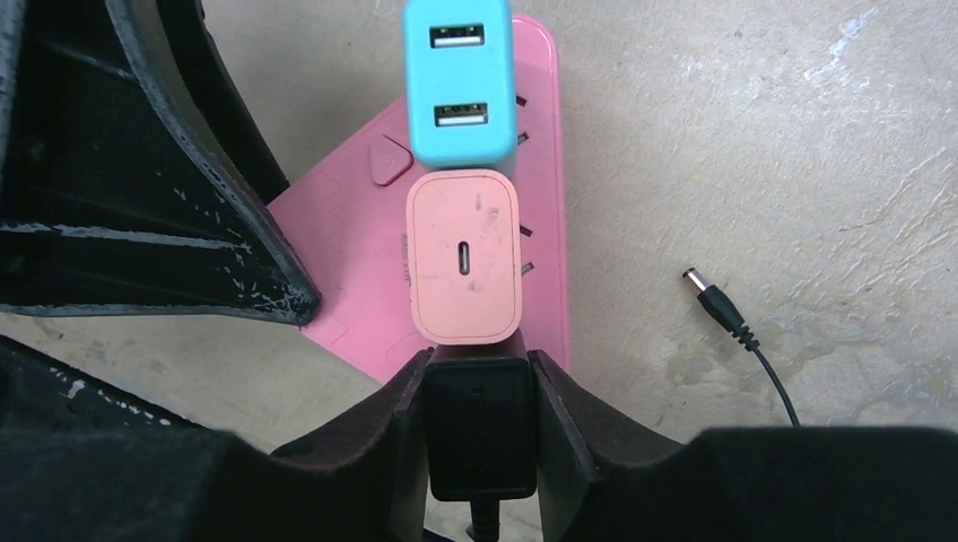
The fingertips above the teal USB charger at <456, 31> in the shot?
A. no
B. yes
A
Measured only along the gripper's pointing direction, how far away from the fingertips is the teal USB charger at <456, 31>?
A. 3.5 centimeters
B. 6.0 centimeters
A
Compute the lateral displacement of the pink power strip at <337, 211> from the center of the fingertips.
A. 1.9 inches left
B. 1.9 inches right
A
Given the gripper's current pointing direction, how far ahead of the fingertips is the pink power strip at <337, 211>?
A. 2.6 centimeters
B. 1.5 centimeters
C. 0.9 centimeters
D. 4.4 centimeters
D
